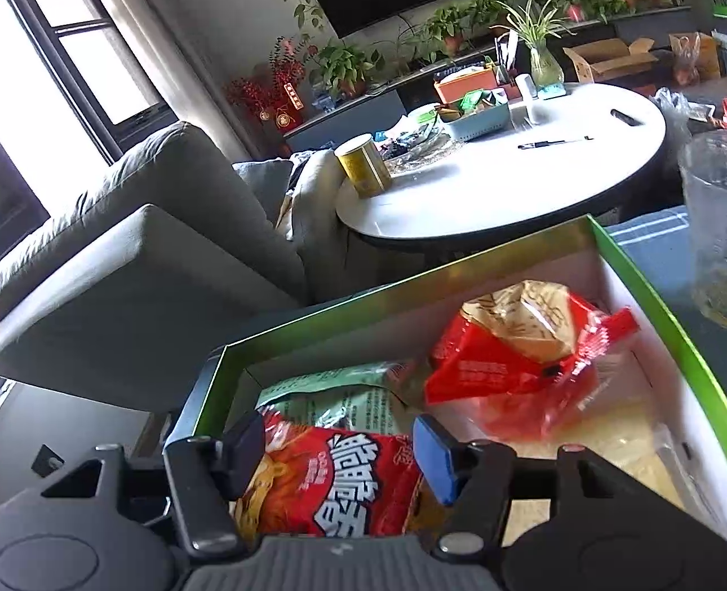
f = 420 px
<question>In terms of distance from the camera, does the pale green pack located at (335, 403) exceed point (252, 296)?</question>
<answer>Nope.</answer>
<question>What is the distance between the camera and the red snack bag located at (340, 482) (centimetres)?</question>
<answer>17.1 cm.</answer>
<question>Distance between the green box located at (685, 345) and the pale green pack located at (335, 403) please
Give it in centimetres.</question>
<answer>18.6 cm.</answer>
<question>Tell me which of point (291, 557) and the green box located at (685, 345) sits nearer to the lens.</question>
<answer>Point (291, 557).</answer>
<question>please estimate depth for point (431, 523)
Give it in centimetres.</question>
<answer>16.5 cm.</answer>
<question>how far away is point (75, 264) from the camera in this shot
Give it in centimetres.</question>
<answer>45.0 cm.</answer>
